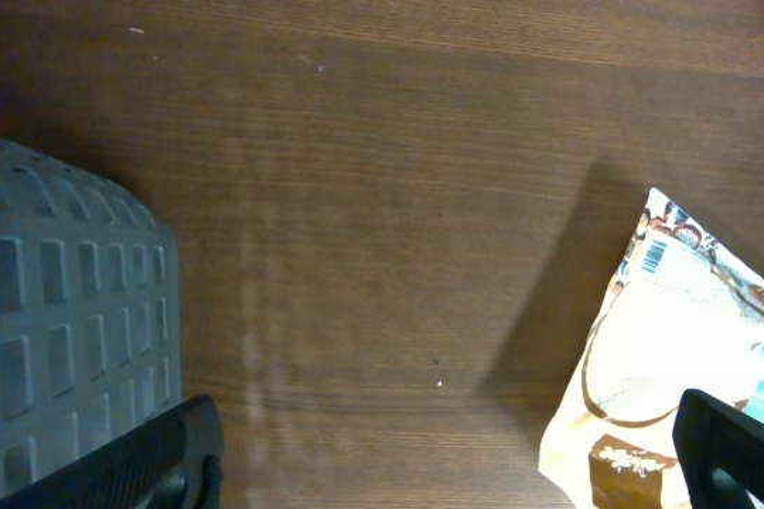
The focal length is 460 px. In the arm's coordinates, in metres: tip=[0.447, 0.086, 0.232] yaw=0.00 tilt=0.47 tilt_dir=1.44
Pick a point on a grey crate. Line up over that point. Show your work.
Grey crate: at (87, 248)
Going straight down, the gripper lands at: (427, 303)
Gap right in the picture ≈ -0.162 m
Gap up in the picture ≈ 0.035 m
Picture right, in the arm's axes = (cos(yaw), sin(yaw)) = (cos(0.00), sin(0.00)) = (1.000, 0.000)
Picture up, in the arm's axes = (-sin(yaw), cos(yaw)) = (0.000, 1.000)
Move = gap right × picture right + gap up × picture up = -0.162 × (1.000, 0.000) + 0.035 × (0.000, 1.000) = (-0.162, 0.035) m
Target = tip + move = (0.447, 0.086) + (-0.162, 0.035) = (0.285, 0.121) m
Length of the move = √((-0.162)² + 0.035²) = 0.166 m
Lined up before the move (within 0.02 m)? 0.166 ≥ 0.02, so no
